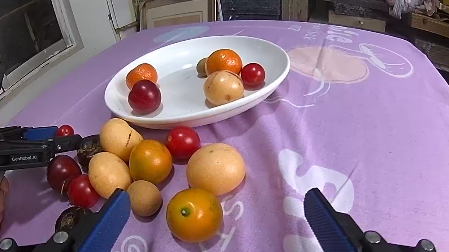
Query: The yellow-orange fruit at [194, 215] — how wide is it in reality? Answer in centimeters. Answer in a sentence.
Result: Measured across, the yellow-orange fruit at [194, 215] comes to 3.8 centimeters.
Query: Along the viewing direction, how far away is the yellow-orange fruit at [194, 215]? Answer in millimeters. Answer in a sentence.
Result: The z-distance from the camera to the yellow-orange fruit at [194, 215] is 128 millimeters.
